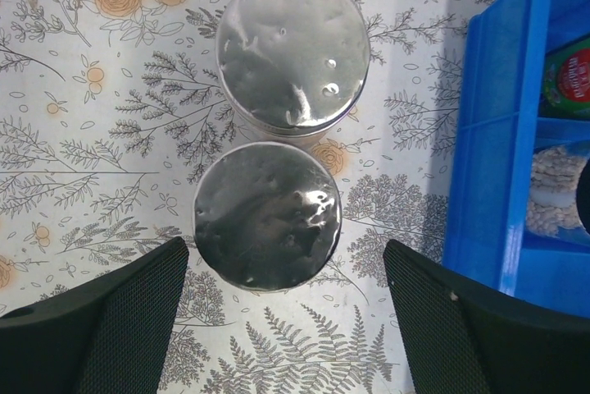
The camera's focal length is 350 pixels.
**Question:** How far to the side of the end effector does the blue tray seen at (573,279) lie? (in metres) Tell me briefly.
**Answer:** From here, 0.229 meters to the right.

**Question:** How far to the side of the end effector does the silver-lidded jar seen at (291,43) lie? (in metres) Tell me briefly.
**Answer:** From here, 0.002 meters to the right.

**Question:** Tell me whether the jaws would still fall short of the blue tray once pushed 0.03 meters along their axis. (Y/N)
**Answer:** Y

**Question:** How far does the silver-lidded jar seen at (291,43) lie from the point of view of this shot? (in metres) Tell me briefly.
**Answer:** Somewhere near 0.124 meters.

